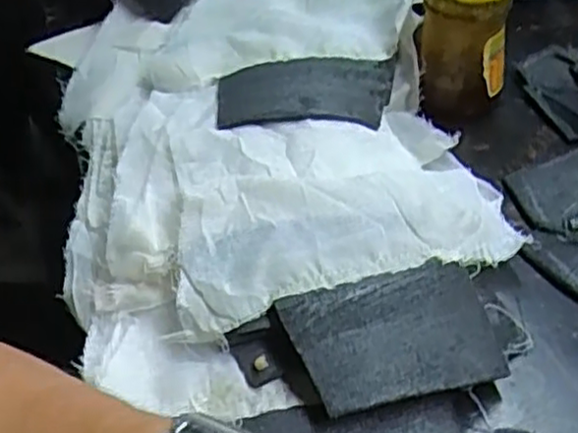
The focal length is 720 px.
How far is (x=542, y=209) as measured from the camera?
1.437 ft

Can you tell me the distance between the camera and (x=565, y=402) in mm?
355

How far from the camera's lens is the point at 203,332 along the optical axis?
350mm

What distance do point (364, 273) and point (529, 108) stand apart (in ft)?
0.753

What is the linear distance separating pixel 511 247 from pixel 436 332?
0.085 metres

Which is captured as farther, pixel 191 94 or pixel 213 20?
pixel 213 20

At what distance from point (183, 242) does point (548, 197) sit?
226mm

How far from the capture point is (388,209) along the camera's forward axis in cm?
37.8

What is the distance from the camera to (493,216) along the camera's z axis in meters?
0.413

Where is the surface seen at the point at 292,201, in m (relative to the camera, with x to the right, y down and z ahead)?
(0.002, -0.008, 0.379)

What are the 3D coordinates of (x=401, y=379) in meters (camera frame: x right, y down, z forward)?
(0.051, 0.073, 0.325)

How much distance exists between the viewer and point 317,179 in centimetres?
39.5

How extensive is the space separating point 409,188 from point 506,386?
0.114m

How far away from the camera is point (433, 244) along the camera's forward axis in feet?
1.237

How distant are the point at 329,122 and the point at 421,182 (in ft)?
0.233

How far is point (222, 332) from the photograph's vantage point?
348 mm

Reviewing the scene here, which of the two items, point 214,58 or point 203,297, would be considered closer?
point 203,297

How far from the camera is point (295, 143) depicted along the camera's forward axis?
1.390 ft

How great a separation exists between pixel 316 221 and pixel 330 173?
37 mm

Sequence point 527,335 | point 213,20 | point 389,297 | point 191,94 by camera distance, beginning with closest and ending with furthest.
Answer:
point 389,297
point 527,335
point 191,94
point 213,20

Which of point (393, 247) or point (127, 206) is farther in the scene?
point (127, 206)

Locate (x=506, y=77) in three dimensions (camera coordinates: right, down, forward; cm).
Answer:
(15.8, -10.1, 52.0)

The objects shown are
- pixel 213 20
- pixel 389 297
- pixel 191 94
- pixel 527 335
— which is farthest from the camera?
pixel 213 20
